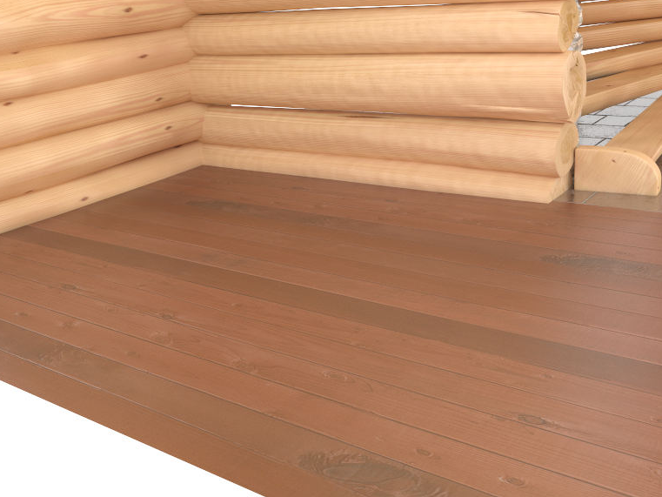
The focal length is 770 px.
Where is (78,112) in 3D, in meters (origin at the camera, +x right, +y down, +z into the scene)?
(-1.79, -0.96, 5.56)

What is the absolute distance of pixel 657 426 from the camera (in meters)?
2.49

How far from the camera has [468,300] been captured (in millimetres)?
3532

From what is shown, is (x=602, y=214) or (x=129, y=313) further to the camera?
(x=602, y=214)

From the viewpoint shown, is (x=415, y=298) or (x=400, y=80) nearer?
(x=415, y=298)

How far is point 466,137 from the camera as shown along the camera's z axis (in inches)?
197

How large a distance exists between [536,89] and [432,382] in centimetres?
232

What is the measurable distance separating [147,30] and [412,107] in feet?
7.27

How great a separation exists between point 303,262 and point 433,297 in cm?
87

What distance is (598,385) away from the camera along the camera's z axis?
2754 millimetres

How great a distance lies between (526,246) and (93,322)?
2.24 meters

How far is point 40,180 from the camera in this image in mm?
5392

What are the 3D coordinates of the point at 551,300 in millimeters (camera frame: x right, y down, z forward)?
(992, 235, 3444)

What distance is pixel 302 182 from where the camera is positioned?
5.72 meters

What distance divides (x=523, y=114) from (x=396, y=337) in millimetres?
2084

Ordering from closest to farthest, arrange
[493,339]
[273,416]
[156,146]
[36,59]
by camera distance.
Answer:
[273,416] → [493,339] → [36,59] → [156,146]

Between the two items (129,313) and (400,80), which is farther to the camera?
(400,80)

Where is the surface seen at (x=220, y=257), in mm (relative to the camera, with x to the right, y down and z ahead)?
(-626, 50, 4393)

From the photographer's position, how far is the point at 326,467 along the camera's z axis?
2.46m

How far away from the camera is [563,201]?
4.73 metres

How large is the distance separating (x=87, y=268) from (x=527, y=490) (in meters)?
2.99

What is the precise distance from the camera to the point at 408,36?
4990mm

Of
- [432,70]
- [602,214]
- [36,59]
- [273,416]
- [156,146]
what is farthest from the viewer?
[156,146]
